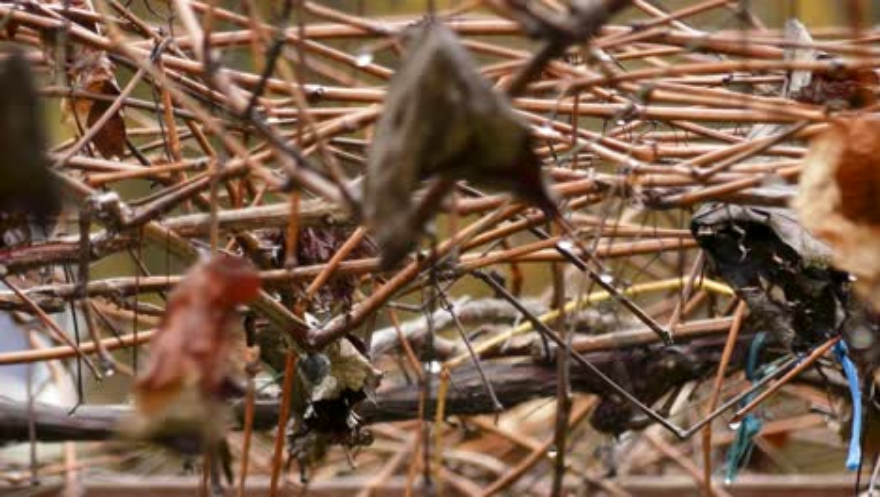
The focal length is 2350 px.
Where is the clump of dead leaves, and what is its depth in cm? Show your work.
Location: (442, 142)
Opposite edges: (388, 268), (472, 59)
Apparent span = sqrt((472 - 388)**2 + (268 - 59)**2) = 225 px
True span ~ 5.8 cm
Depth = focal length * true span / apparent span = 2350 * 5.8 / 225 = 60.6 cm
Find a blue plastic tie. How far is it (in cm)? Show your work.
Location: (854, 405)
Opposite edges: (843, 341), (856, 469)
Apparent span = sqrt((856 - 843)**2 + (469 - 341)**2) = 129 px
True span ~ 5.6 cm
Depth = focal length * true span / apparent span = 2350 * 5.6 / 129 = 102.0 cm
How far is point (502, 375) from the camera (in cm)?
129.7
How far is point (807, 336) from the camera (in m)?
1.022
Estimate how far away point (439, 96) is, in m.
0.603
